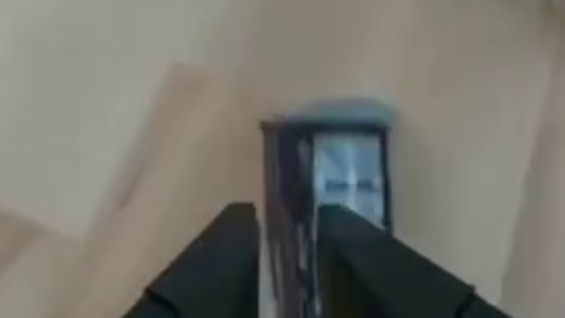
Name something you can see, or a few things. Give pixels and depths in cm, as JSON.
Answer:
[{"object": "dark brown candy bar", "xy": [325, 184], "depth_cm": 14.8}]

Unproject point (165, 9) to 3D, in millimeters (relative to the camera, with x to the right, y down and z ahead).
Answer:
(-31, -39, 179)

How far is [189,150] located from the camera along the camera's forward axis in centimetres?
16.3

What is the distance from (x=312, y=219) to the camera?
14.5cm

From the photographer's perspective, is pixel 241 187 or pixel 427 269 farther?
pixel 241 187

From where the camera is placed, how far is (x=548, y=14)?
0.577 ft

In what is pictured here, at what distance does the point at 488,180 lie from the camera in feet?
0.521

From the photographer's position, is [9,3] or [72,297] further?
[9,3]

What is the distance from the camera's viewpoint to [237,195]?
15.8 cm

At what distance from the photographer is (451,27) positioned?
0.175 metres

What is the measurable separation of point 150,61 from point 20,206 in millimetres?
47

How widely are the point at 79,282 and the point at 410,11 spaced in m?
0.103

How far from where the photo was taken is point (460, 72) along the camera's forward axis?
17.0 centimetres

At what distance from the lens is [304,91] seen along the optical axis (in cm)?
16.9

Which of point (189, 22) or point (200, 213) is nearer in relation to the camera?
point (200, 213)

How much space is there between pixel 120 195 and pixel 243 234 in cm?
7.4

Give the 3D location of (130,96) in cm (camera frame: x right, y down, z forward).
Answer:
(-3.7, -1.5, 16.9)
